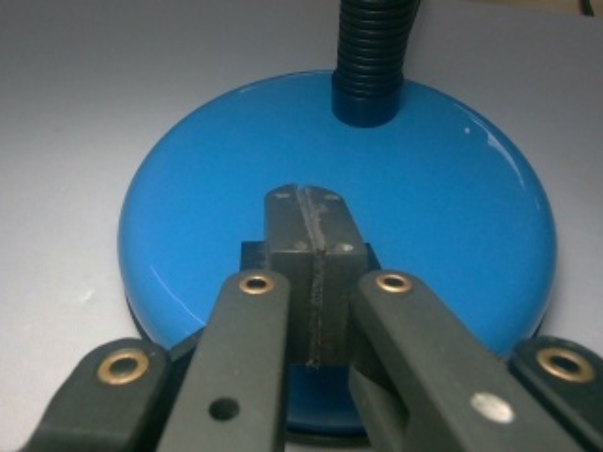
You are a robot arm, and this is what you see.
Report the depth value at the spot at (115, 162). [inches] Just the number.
6.8
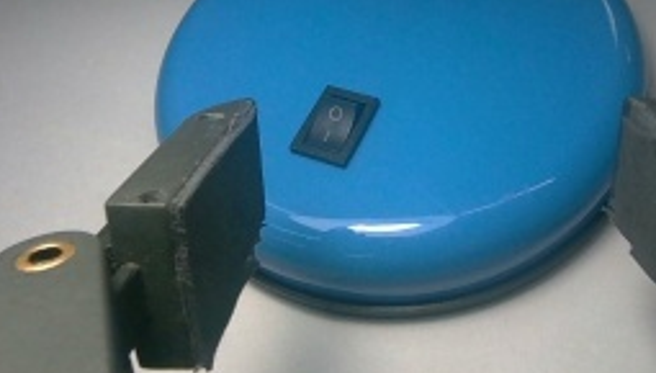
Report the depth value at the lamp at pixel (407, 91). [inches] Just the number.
5.4
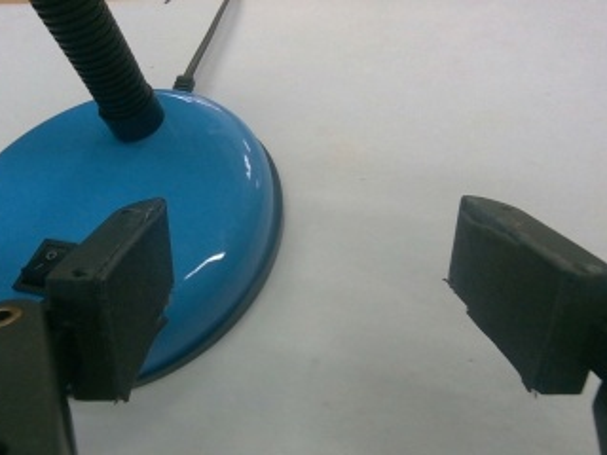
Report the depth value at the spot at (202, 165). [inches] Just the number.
6.3
